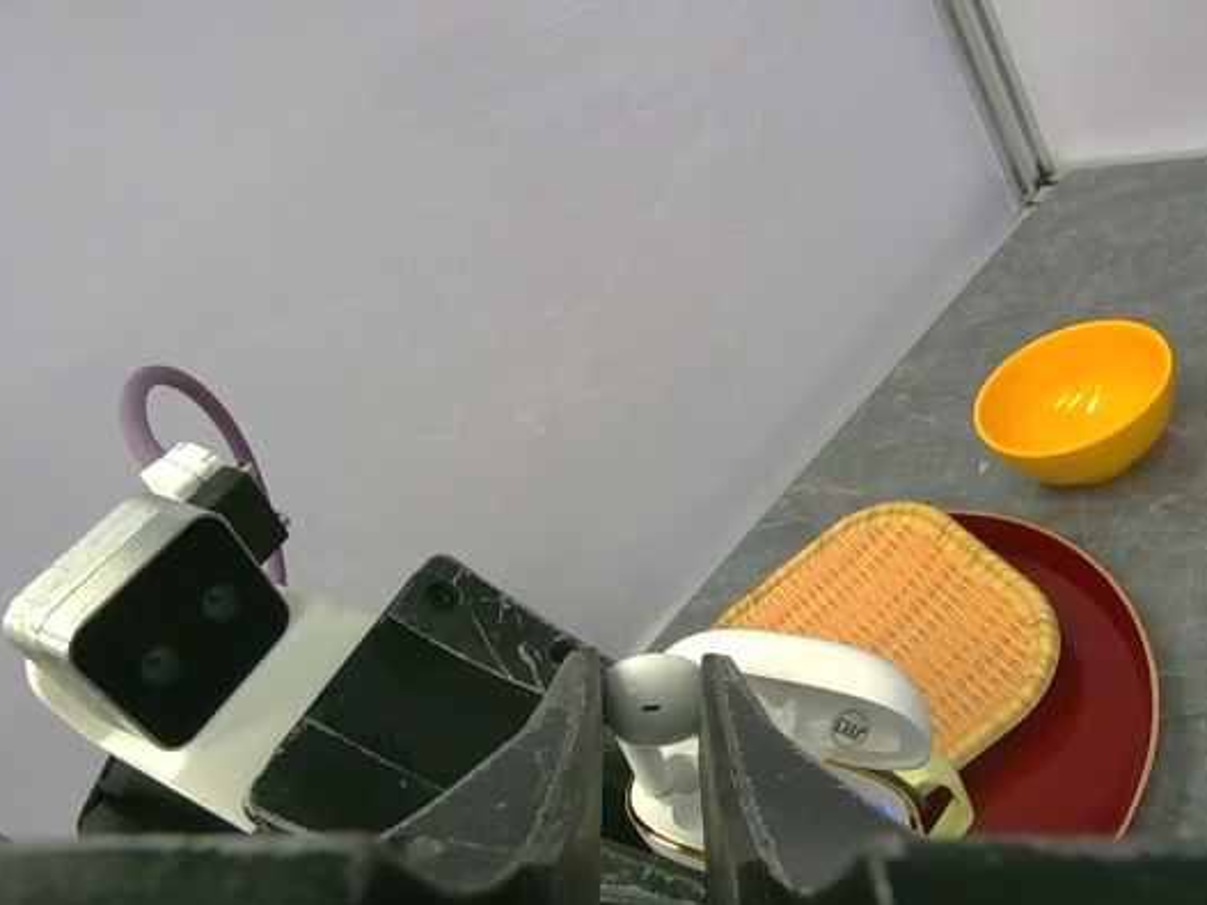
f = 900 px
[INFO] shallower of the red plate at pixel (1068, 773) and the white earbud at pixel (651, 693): the white earbud
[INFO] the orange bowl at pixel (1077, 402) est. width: 10.9cm
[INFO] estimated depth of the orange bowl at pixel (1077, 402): 55.0cm
